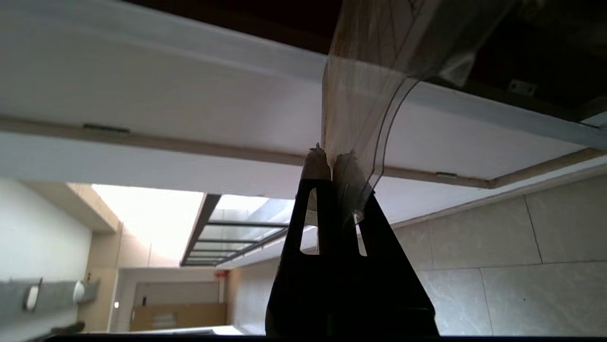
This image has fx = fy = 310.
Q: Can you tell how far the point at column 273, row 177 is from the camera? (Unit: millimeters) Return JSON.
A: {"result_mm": 1112}
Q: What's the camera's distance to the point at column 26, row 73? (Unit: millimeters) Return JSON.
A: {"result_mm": 569}
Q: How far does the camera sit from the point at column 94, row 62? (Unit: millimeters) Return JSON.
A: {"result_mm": 548}
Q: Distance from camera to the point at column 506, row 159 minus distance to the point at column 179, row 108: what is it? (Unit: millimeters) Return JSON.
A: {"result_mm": 378}
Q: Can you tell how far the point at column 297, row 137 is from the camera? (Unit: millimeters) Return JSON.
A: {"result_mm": 878}
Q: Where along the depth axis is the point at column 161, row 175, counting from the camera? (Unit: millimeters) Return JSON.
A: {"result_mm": 1052}
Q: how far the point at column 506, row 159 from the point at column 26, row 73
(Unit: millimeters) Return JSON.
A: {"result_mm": 1332}
